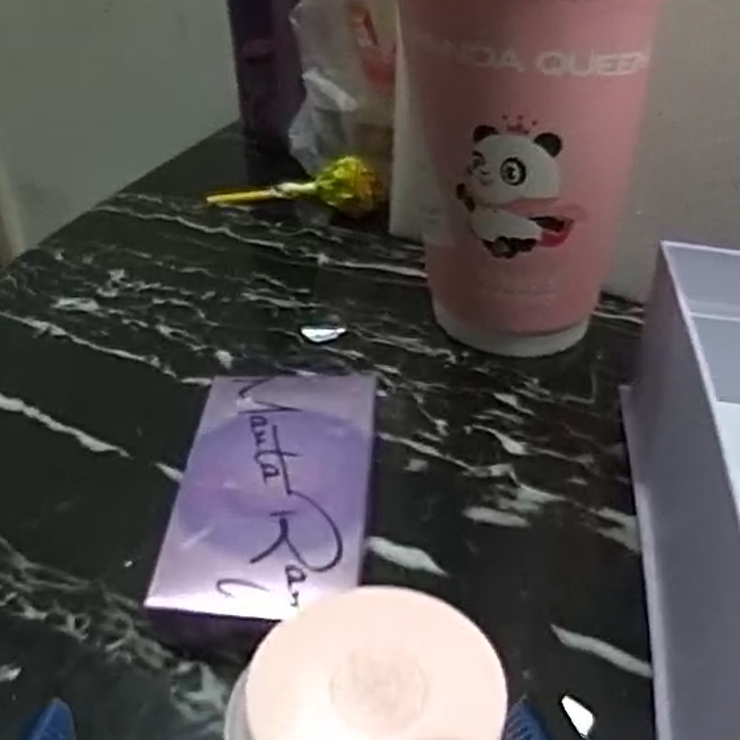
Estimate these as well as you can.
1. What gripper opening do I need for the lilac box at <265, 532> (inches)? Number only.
2.0
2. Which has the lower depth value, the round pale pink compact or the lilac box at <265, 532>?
round pale pink compact
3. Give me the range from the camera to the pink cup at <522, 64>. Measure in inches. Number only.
7.6
